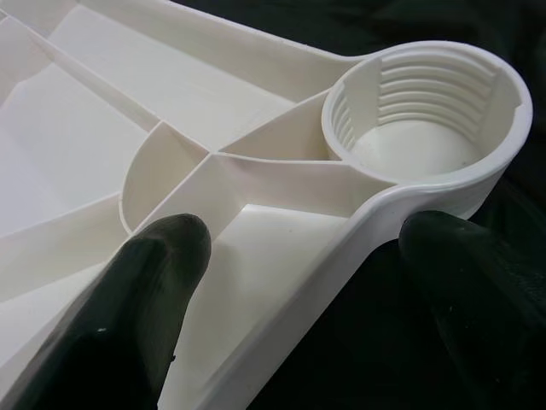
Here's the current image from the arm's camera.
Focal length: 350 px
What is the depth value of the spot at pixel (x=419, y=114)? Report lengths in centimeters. 12.6 cm
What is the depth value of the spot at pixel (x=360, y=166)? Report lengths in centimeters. 9.3 cm
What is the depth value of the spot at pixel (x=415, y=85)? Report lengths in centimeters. 11.8 cm
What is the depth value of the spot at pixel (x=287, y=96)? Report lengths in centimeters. 16.3 cm
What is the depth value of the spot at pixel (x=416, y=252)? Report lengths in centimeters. 8.3 cm
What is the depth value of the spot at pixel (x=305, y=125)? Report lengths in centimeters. 12.9 cm
